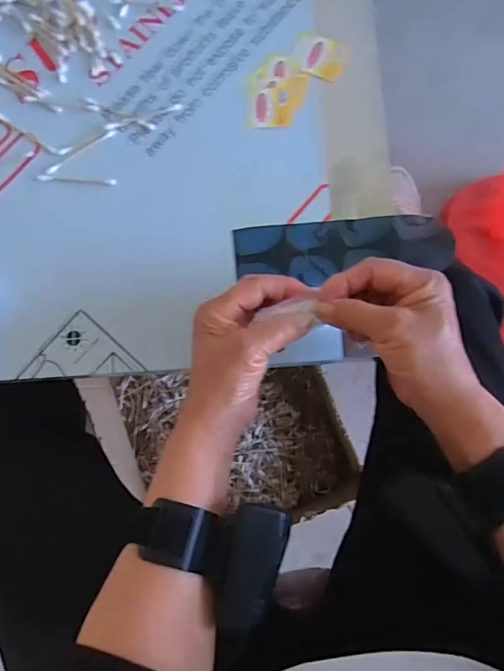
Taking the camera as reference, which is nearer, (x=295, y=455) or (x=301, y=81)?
(x=301, y=81)

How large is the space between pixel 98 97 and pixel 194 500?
0.38 m

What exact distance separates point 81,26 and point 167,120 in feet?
0.41

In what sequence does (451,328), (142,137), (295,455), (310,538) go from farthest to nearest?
1. (295,455)
2. (310,538)
3. (142,137)
4. (451,328)

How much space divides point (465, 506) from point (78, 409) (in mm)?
566

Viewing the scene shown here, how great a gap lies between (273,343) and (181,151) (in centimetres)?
23.7

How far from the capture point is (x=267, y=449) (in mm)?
757

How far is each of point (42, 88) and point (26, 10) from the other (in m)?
0.08

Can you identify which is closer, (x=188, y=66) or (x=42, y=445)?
(x=188, y=66)

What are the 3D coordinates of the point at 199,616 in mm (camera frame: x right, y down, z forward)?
(-31, 164, 279)

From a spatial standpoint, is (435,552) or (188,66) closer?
(435,552)

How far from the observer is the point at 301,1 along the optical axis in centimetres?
46.2

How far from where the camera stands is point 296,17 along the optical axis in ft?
1.51

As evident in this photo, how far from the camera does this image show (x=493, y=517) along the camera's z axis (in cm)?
28.8

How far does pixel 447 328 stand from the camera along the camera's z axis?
1.006ft

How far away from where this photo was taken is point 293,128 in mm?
446

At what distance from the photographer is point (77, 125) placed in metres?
0.45

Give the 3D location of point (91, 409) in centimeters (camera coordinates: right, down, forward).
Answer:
(-25.2, 11.7, 75.0)

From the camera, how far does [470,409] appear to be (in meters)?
0.29

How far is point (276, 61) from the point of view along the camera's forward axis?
0.45m

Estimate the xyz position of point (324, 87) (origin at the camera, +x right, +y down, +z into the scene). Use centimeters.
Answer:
(6.8, -23.3, 44.7)

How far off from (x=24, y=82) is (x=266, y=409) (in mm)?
544

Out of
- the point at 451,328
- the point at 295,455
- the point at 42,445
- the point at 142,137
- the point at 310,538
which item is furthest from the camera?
the point at 295,455
